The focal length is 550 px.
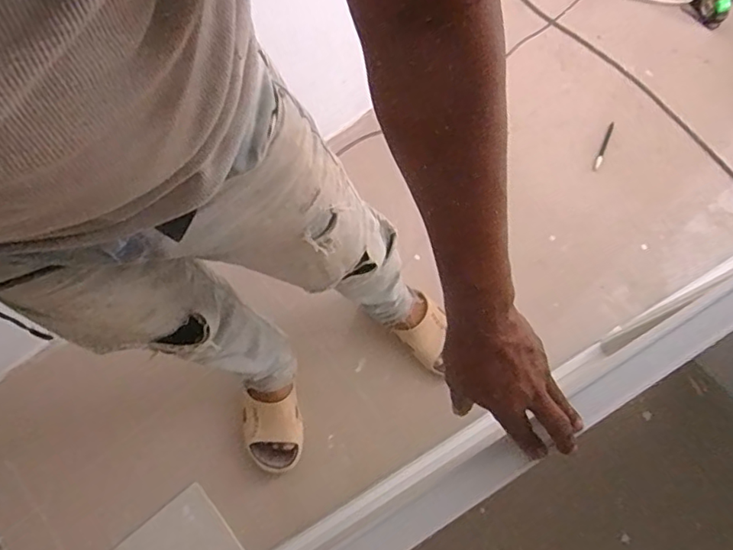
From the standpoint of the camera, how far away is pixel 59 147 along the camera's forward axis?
27.6 cm

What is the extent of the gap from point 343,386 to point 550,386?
70.9cm

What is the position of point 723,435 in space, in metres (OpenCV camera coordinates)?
(0.697, 0.312, 1.043)

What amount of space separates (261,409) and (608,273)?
814 mm

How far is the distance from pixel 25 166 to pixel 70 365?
95.5cm

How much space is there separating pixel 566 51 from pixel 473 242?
1219 millimetres

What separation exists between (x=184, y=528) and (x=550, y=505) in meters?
0.733

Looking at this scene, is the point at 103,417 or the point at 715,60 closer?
the point at 103,417

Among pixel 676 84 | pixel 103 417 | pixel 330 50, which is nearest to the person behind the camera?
pixel 330 50

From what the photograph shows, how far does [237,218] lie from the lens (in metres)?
0.508

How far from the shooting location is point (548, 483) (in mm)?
1168

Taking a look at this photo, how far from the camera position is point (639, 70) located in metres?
1.306

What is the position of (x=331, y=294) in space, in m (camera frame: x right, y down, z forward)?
(-0.074, 0.042, 1.181)

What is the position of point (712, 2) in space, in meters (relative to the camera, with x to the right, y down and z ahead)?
(0.851, -0.671, 1.318)

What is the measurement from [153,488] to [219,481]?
12.0cm

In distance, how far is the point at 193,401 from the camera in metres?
1.132

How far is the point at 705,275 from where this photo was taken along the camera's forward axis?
3.759 ft

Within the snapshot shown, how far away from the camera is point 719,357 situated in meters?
1.080

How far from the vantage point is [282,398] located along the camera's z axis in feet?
3.414

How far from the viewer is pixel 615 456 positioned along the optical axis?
1143 millimetres

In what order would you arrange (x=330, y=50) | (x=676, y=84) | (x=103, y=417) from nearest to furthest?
(x=330, y=50) → (x=103, y=417) → (x=676, y=84)

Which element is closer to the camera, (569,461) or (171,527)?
(171,527)

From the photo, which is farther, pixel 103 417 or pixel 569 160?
pixel 569 160
